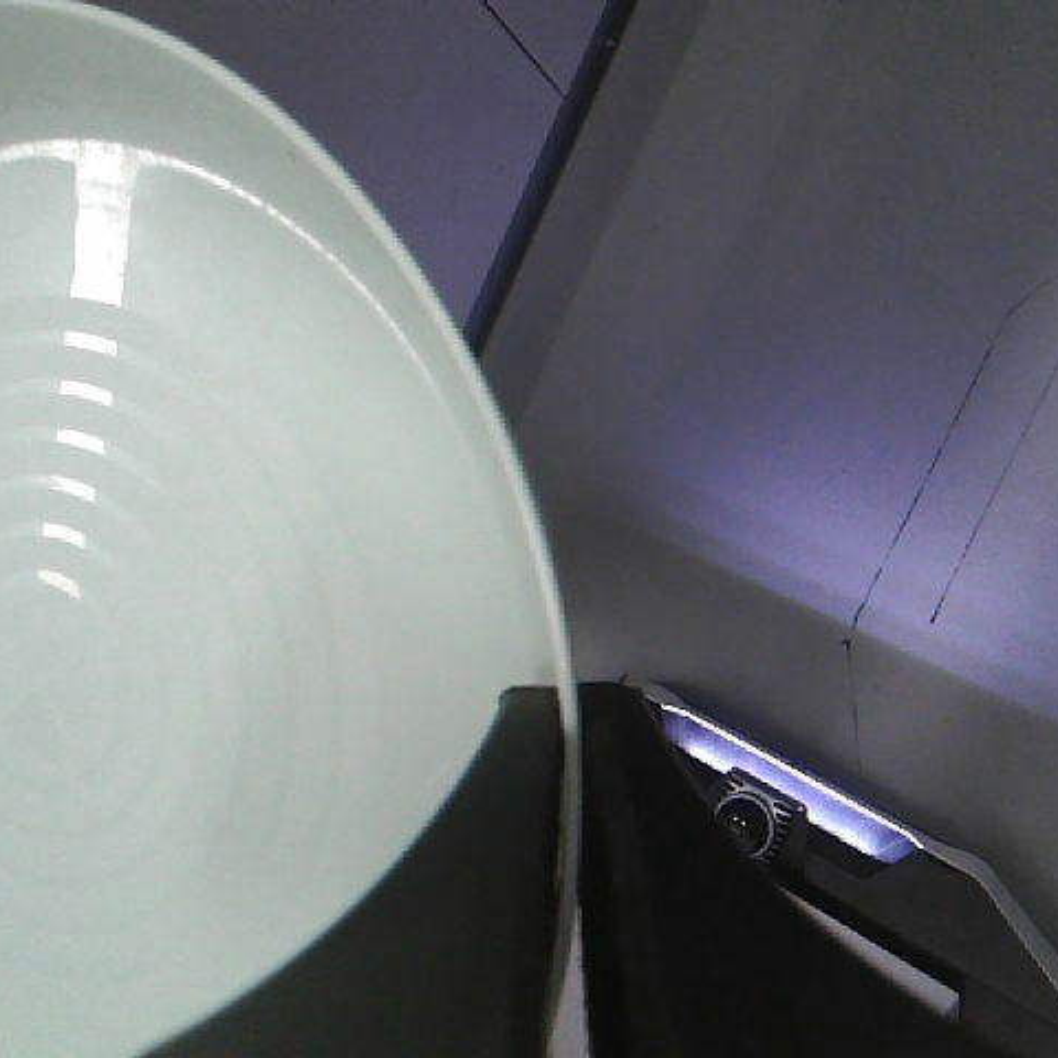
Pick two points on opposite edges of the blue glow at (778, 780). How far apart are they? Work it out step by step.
True span: about 27.0 cm
Edges: (661, 714), (909, 854)
Apparent span = sqrt((909 - 661)^2 + (854 - 714)^2) = 285 px
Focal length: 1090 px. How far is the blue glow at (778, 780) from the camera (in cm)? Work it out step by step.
Distance from the camera = focal length * true span / apparent span = 1090 * 27.0 / 285 = 103.3 cm
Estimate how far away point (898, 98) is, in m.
1.147
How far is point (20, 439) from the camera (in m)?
0.165
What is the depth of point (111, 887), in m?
0.159
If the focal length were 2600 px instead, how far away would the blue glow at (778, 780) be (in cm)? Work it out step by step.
Distance from the camera = focal length * true span / apparent span = 2600 * 27.0 / 285 = 246.3 cm
